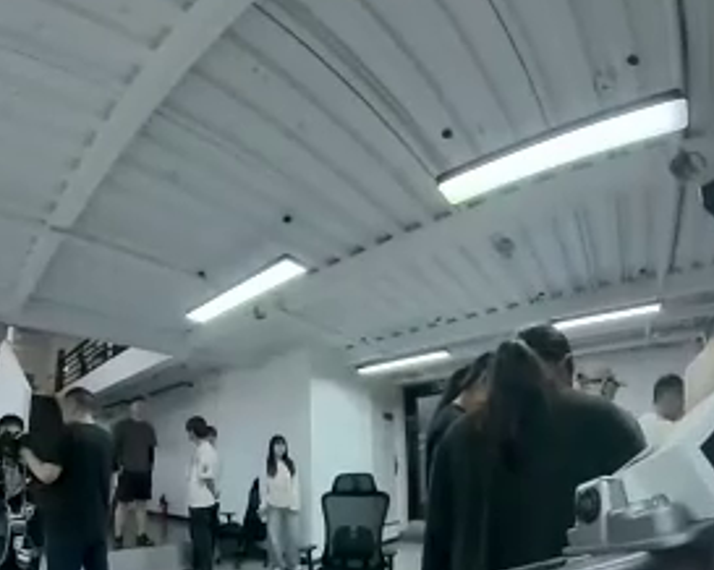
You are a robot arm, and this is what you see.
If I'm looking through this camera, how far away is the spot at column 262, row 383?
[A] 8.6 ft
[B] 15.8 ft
B
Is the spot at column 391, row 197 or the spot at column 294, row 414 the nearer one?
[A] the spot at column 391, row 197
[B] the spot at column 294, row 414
A
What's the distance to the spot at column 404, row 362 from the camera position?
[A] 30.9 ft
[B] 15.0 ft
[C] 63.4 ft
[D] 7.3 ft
B
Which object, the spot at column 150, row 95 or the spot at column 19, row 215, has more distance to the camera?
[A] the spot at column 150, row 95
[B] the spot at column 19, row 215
B
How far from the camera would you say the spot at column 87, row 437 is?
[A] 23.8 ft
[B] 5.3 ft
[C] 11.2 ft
B
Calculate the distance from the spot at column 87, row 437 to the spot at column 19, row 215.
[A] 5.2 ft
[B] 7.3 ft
A
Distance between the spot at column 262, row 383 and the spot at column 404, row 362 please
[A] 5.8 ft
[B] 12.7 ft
A
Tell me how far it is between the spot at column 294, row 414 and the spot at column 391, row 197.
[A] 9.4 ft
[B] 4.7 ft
A
